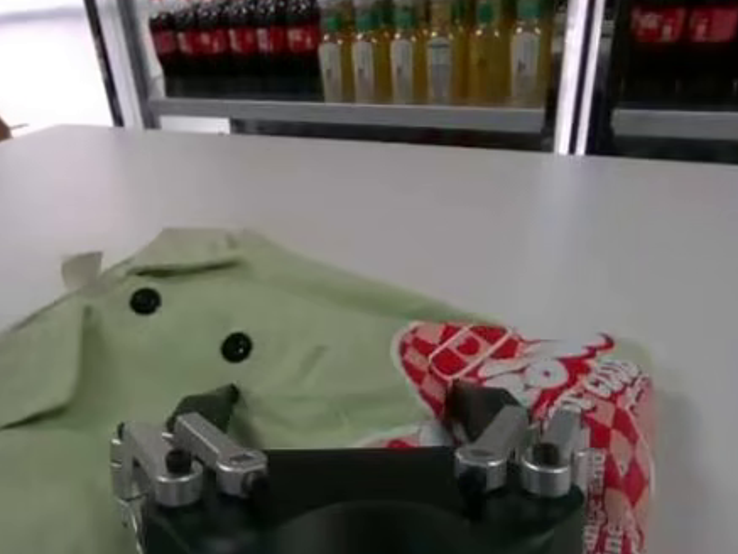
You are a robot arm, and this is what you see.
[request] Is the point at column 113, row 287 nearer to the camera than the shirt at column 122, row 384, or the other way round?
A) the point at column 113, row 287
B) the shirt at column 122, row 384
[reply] B
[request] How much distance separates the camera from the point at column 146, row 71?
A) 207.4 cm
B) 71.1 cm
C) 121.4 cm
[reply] A
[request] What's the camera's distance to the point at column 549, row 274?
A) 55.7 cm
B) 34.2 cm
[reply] B
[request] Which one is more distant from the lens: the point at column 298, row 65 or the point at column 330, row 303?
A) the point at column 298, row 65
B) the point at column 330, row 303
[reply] A
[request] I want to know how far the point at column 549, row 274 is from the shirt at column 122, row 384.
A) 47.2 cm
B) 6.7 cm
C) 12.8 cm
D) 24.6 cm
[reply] D
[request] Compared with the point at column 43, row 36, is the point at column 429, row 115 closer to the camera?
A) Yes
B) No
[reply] A
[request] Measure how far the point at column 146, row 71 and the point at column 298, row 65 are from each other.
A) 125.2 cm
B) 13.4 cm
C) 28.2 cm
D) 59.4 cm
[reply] A
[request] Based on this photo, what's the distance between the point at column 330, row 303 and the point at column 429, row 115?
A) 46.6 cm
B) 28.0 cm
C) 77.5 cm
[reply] C
